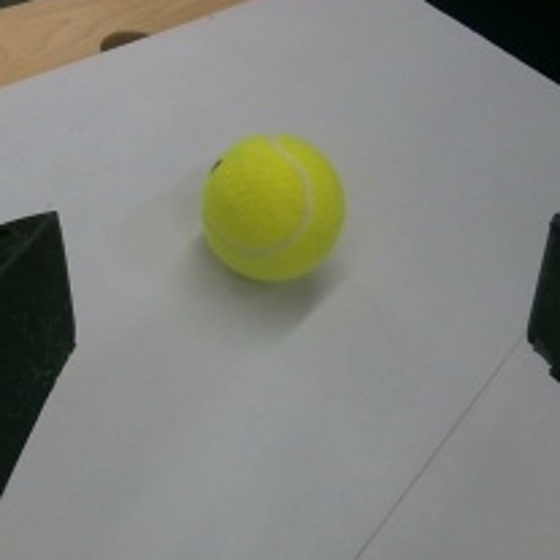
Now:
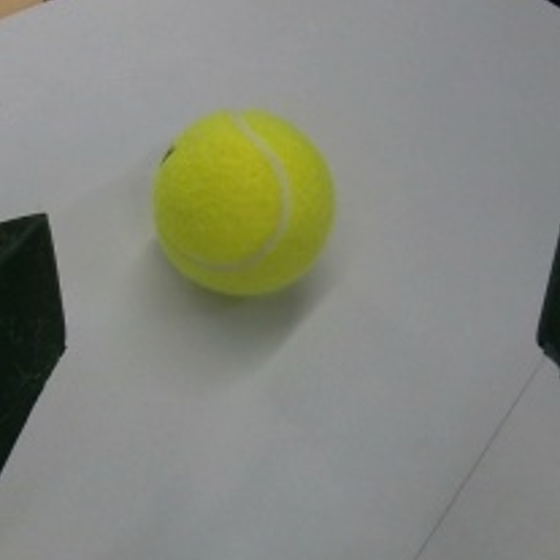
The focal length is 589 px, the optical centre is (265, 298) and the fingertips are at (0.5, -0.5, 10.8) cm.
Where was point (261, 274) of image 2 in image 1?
[288, 259]
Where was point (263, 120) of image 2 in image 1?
[292, 140]
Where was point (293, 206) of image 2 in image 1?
[314, 206]
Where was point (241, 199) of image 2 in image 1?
[275, 198]
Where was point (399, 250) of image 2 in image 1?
[397, 255]
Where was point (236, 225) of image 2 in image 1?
[271, 218]
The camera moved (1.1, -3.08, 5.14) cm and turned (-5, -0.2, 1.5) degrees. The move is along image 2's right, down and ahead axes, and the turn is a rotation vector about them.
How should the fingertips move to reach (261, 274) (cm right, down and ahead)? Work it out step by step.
Match in image 1: (288, 259)
Lens distortion: small
With the camera's turn undone = (288, 259) rotated by (5, 0.2, -1.5) degrees = (289, 206)
Shift in y = 206 - 274 = -68 px
Pixels from centre = 206 - 298 = -92 px
Depth = (focal length · move down - pixels from centre · move ahead) / shift = (589 · (-3.08) - (-92) · 5.14) / (-68) = (-1814.12 - (-472.88)) / (-68) = -1341.24 / (-68) = 19.7 cm
Right of the camera = (x - centre x) · depth / focal length = (261 - 265) · 19.7 / 589 = -0.1 cm
Down from the camera = (y - centre y) · depth / focal length = (274 - 298) · 19.7 / 589 = -0.8 cm
Offset = (right, down, depth) - fingertips = (-0.1, -0.8, 19.7) - (0.5, -0.5, 10.8) = (-0.6, -0.3, 8.9) cm
Between the fingers? no
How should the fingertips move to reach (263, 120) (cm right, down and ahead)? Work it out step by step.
Match in image 1: (292, 140)
Lens distortion: small
With the camera's turn undone = (292, 140) rotated by (5, 0.2, -1.5) degrees = (290, 83)
Shift in y = 83 - 120 = -37 px
Pixels from centre = 83 - 298 = -215 px
Depth = (focal length · move down - pixels from centre · move ahead) / shift = (589 · (-3.08) - (-215) · 5.14) / (-37) = (-1814.12 - (-1105.1)) / (-37) = -709.02 / (-37) = 19.2 cm
Right of the camera = (x - centre x) · depth / focal length = (263 - 265) · 19.2 / 589 = -0.1 cm
Down from the camera = (y - centre y) · depth / focal length = (120 - 298) · 19.2 / 589 = -5.8 cm
Offset = (right, down, depth) - fingertips = (-0.1, -5.8, 19.2) - (0.5, -0.5, 10.8) = (-0.6, -5.3, 8.4) cm
Between the fingers? no
